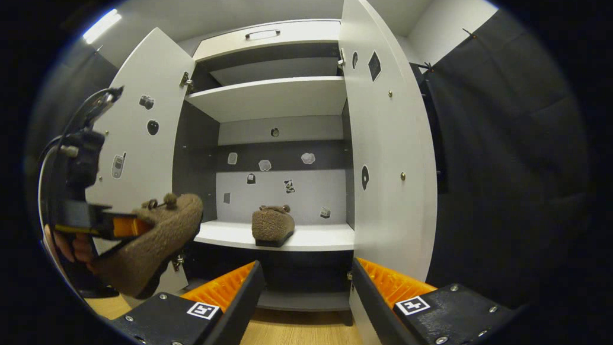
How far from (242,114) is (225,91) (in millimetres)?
185

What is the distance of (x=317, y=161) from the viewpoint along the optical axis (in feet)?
2.225

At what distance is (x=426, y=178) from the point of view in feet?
0.447

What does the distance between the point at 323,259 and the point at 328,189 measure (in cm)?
28.6

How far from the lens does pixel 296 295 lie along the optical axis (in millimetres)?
411

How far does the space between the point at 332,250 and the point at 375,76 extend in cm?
37.4

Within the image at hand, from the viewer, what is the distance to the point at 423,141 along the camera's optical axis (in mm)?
142

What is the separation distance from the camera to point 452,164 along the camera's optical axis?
0.764 meters

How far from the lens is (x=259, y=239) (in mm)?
348

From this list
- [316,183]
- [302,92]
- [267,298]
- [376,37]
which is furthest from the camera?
[316,183]

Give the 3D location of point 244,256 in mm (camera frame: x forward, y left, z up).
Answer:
(625, 232, -358)

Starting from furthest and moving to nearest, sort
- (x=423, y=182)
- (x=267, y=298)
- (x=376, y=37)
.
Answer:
(x=267, y=298)
(x=376, y=37)
(x=423, y=182)

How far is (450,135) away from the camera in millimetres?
785

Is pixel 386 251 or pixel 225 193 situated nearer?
pixel 386 251

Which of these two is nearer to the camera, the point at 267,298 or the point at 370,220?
the point at 370,220

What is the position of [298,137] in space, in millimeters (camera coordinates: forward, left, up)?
(692, 29, 147)

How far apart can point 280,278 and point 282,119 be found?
64.5cm

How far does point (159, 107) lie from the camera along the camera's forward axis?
1.142ft

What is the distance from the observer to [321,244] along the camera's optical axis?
1.251 feet

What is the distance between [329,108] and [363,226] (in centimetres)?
49.0

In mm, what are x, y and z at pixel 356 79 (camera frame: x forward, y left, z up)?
(325, -99, 209)

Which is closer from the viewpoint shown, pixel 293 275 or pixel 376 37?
pixel 376 37

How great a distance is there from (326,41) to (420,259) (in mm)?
622
